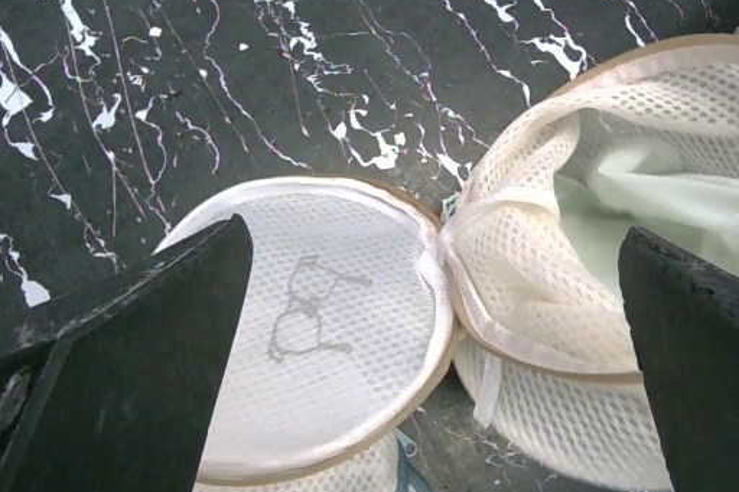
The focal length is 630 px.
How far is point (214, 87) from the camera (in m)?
0.346
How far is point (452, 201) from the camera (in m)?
0.355
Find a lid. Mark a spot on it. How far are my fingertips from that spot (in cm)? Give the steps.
Where the fingertips would meet: at (430, 240), depth ≈ 14.9 cm
Lid: at (341, 342), depth ≈ 30.8 cm
Ahead = object depth − fingertip depth = 30.8 − 14.9 = 15.9 cm
Right of the fingertips ≈ -4.6 cm
Down from the fingertips ≈ 7.1 cm
Total distance = √(ahead² + right² + down²) = √(15.9² + (-4.6)² + 7.1²) = 18.0 cm
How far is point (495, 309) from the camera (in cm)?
27.2
